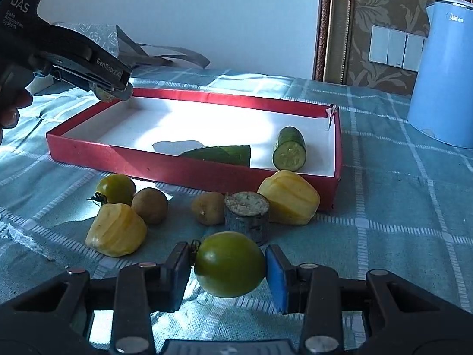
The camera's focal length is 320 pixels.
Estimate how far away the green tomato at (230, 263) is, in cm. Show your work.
True size ≈ 2.8 cm
Edge pixels: (230, 231), (230, 297)
Size in pixels = 297 - 231 = 66 px
Depth = focal length × true size / size in pixels = 320 × 2.8 / 66 = 13.6 cm
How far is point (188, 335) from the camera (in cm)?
17.1
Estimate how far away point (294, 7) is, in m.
0.74
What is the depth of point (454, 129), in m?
0.42
